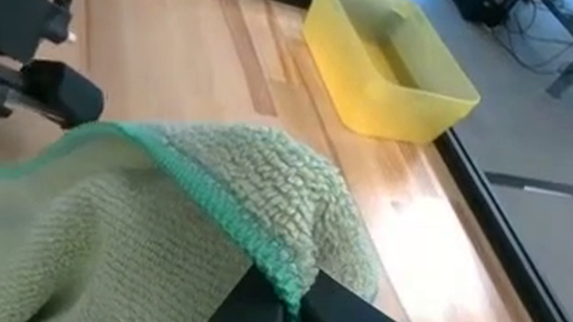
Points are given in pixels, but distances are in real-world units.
The spot at (33,23) from the spot at (192,167), distance? Reply in plain English. Close to 18.2 centimeters.
The spot at (471,124) from the spot at (337,223), distance? Reply in plain English. Close to 266.9 centimeters.
The spot at (572,272) from the spot at (331,98), distance? Reply in plain English. Close to 202.0 centimeters.
